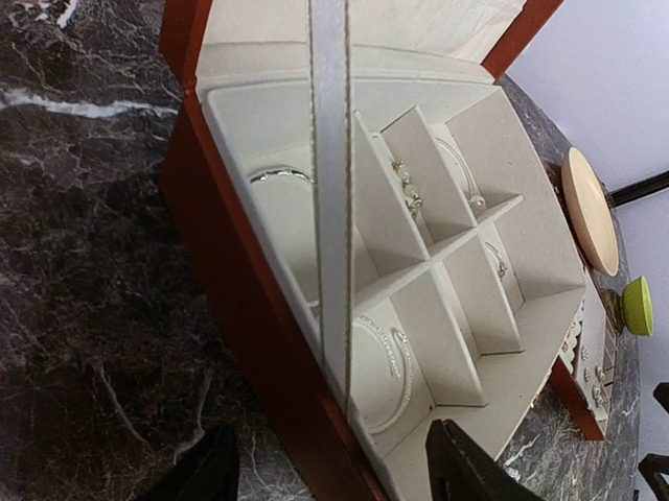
What's the as-the-crow-flies distance from the surface at (299, 132) to the surface at (261, 127)?
1. 4 mm
2. 29 mm
3. 7 mm
4. 15 mm
2

What's the as-the-crow-flies distance from the surface at (328, 187) to the surface at (411, 293)?
1. 119 mm
2. 219 mm
3. 405 mm
4. 748 mm
1

What's the as-the-crow-flies distance from the surface at (61, 290) to the surface at (326, 398)?
1. 58 mm
2. 187 mm
3. 33 mm
4. 105 mm
4

Report the depth value at the surface at (289, 295).
1. 403 mm
2. 248 mm
3. 93 mm
4. 152 mm
3

What's the distance from my viewpoint to the surface at (326, 398)?
1. 167 mm
2. 94 mm
2

